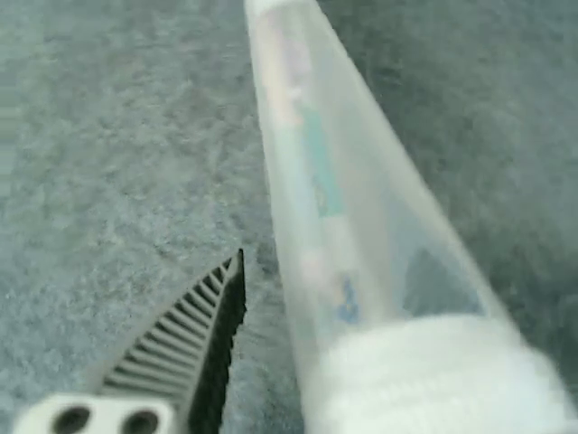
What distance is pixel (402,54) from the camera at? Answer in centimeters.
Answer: It's 26.2 centimeters away.
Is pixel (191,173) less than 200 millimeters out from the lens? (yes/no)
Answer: no
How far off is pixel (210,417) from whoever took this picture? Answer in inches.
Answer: The depth is 3.4 inches.
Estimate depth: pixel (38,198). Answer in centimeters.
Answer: It's about 25.8 centimeters away.
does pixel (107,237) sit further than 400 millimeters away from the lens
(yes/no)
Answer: no
